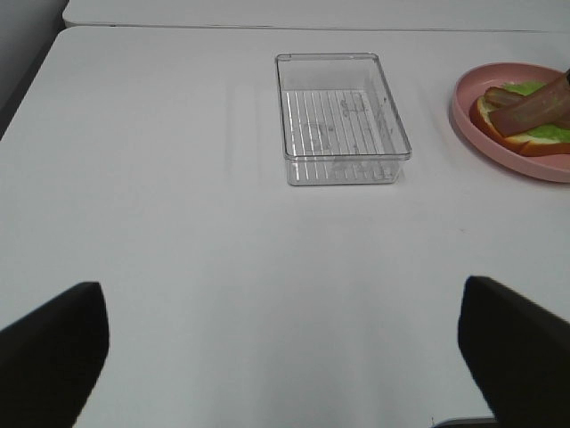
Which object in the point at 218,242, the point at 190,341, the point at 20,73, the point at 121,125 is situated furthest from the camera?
the point at 20,73

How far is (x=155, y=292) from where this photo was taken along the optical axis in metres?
0.392

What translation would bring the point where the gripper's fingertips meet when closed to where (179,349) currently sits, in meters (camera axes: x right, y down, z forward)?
(-0.084, 0.095, 0.239)

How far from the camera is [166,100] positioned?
0.567 m

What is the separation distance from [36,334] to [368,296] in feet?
1.111

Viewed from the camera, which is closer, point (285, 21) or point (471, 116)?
point (471, 116)

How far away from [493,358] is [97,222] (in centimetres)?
40.7

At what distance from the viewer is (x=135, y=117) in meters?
0.543

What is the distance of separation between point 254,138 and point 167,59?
204mm

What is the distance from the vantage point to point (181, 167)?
0.491 meters

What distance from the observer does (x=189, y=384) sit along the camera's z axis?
342 mm

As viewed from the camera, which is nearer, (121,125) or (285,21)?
(121,125)

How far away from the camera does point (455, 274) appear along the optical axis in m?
0.415

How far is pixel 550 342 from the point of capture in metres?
0.086

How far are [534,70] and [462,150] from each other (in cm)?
18.3

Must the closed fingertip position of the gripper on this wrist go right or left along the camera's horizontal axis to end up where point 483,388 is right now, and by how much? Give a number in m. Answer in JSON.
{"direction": "right", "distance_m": 0.050}

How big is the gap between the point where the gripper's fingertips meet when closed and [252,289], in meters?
0.283

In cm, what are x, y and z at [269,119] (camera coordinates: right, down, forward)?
(-1.7, -9.5, 55.1)

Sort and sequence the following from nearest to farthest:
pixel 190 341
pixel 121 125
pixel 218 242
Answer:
1. pixel 190 341
2. pixel 218 242
3. pixel 121 125

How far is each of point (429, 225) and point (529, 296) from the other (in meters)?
0.107

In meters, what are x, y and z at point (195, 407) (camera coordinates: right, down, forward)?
(-0.065, 0.159, 0.331)

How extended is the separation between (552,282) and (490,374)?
36.8 cm

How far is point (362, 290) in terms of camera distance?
400mm

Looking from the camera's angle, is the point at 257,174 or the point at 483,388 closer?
the point at 483,388

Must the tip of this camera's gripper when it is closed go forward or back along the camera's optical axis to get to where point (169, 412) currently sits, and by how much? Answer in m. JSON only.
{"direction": "forward", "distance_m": 0.208}

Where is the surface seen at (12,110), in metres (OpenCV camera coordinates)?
(-0.365, -0.114, 0.599)

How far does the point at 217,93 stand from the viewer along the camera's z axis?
0.580 meters
